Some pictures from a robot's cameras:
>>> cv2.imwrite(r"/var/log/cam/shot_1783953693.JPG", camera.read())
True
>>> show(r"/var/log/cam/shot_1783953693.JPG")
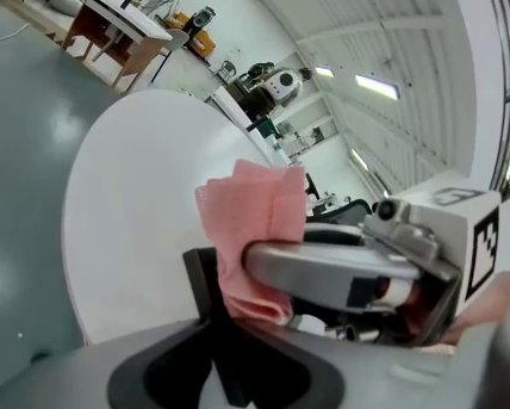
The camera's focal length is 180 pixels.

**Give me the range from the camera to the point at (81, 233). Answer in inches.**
2.5

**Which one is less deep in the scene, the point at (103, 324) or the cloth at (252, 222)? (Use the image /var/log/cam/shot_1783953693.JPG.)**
point at (103, 324)

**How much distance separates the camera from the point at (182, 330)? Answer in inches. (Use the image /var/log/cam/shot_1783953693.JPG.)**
2.9

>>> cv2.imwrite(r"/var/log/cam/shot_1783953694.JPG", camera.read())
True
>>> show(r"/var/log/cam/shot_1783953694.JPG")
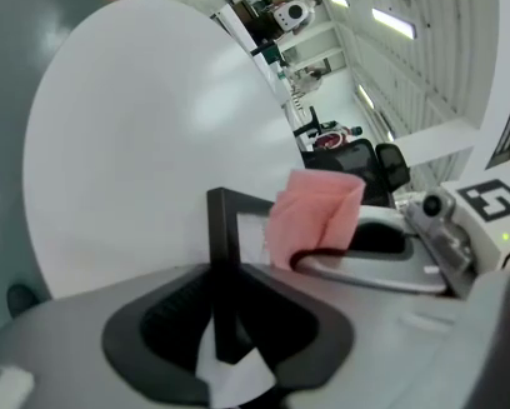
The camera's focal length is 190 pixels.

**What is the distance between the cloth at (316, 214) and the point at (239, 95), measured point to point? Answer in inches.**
7.5

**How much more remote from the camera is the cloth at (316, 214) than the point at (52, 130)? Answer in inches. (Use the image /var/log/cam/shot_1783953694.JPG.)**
2.7

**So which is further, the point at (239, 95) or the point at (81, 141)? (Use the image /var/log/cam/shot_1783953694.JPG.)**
point at (239, 95)

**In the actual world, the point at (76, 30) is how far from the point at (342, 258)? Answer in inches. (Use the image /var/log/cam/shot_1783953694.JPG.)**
8.5

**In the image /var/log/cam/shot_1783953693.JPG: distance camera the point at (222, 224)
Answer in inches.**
4.4

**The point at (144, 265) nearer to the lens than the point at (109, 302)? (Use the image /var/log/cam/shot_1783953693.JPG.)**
Nope.

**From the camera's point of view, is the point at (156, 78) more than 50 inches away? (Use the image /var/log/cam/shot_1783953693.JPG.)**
Yep.

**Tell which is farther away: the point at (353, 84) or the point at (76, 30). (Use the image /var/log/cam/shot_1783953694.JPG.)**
point at (353, 84)

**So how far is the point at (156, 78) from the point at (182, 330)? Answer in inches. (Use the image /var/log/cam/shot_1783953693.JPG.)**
123.4

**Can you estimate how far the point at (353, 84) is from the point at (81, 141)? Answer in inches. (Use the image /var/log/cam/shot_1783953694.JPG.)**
249.4

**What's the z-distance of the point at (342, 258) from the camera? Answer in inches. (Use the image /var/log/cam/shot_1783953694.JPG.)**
4.8

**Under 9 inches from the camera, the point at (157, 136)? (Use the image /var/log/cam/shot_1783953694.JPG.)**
Yep.

